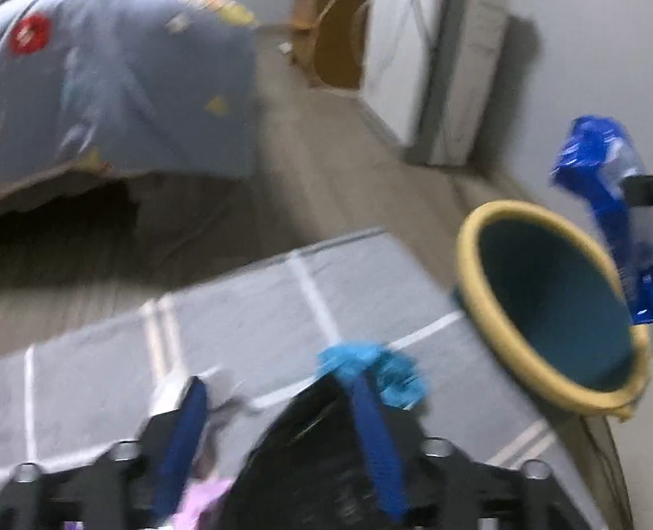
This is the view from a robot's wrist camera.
<question>distance from camera to the spot at pixel x=284, y=155? (Unit: metres) A rough figure will do.</question>
<answer>0.89 meters</answer>
<question>How far into the scene is the spot at pixel x=517, y=209, counting from the camera? (Unit: metres) A rough figure will do.</question>
<answer>0.37 meters</answer>
<question>Looking at this photo, what's the depth of the spot at pixel x=284, y=13? (Unit: metres) A rough figure will do.</question>
<answer>2.38 meters</answer>
<question>If I'm looking through this camera, how far away is the spot at pixel x=311, y=276? (Unit: metres) A rough figure will do.</question>
<answer>0.30 meters</answer>
<question>How far away does the spot at pixel x=374, y=215 sit from the point where this was shot? (Unit: metres) A rough figure will do.</question>
<answer>0.76 meters</answer>
